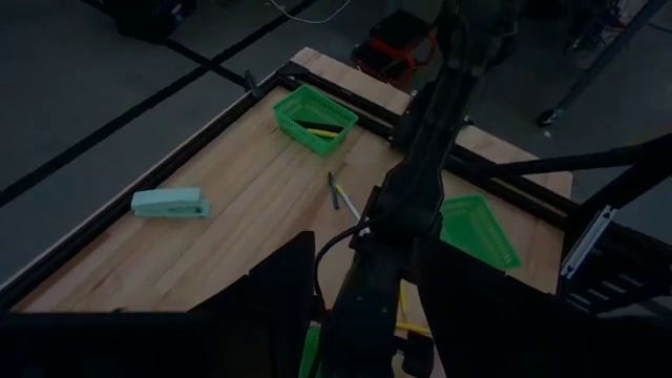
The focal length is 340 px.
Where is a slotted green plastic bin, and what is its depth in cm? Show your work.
Position in the image: (307, 106)
Edge pixels: (282, 100), (344, 139)
Apparent size = √((344 − 282)² + (139 − 100)²) = 73 px
True size ≈ 16.0 cm
Depth = focal length × true size / apparent size = 340 × 16.0 / 73 = 74.5 cm
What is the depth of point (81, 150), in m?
1.622
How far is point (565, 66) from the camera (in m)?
2.702
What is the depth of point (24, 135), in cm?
161.6
